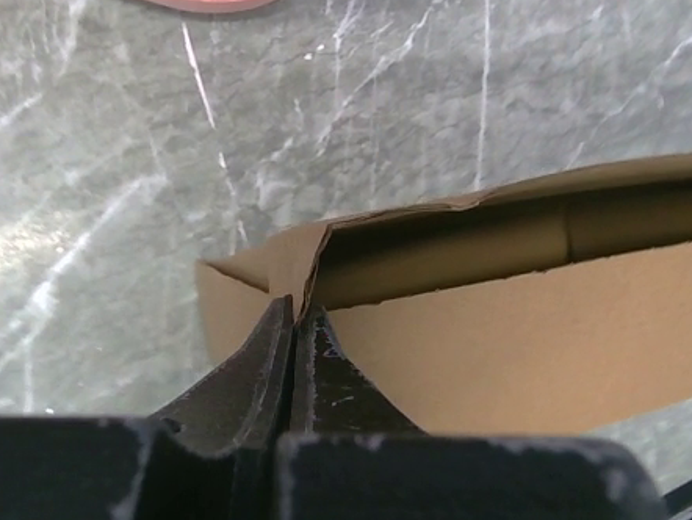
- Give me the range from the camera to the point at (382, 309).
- Approximately 172 millimeters
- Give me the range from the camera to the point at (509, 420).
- Approximately 196 millimeters
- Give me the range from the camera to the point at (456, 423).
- Approximately 186 millimeters
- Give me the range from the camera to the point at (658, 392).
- Approximately 222 millimeters
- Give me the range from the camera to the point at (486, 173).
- Approximately 414 millimeters
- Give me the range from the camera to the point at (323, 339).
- Approximately 113 millimeters
